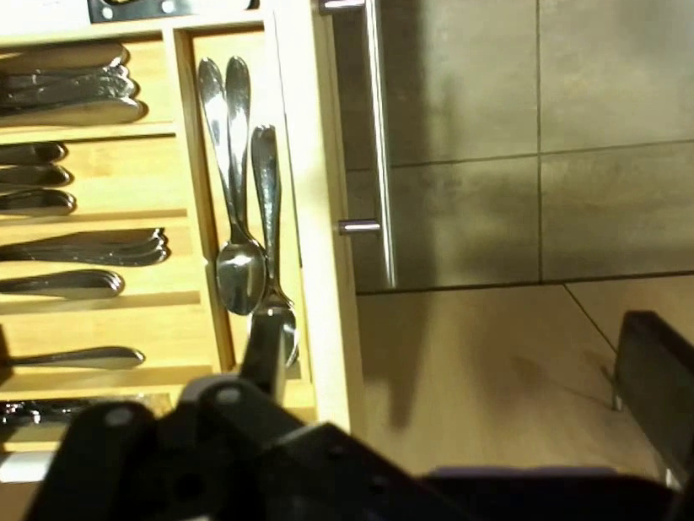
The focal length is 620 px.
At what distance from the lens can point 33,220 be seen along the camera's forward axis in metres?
0.422

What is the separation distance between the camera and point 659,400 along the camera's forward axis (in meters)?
0.141

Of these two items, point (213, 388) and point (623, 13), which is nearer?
point (213, 388)

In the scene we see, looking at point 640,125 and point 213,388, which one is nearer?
point 213,388

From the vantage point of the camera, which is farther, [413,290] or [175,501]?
[413,290]

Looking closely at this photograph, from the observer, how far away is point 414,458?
23.47 inches

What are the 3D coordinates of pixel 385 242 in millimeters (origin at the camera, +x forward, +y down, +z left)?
(382, -11, -24)

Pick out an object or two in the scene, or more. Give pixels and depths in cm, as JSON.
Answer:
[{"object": "divider tray", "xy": [129, 170], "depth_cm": 42.0}, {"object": "tiled floor", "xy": [647, 60], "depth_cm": 103.4}]

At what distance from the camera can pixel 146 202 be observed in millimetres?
425

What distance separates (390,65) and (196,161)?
2.438 feet

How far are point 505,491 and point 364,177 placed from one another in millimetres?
1046

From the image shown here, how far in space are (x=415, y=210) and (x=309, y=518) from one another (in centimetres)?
105.4

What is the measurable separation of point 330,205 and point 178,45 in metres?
0.147

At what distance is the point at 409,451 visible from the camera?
0.609 meters

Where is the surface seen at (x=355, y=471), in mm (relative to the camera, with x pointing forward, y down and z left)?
(87, 30, -1)

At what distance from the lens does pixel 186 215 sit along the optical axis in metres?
0.414

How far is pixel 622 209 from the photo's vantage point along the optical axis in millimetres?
1100

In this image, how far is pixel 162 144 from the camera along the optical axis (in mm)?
414
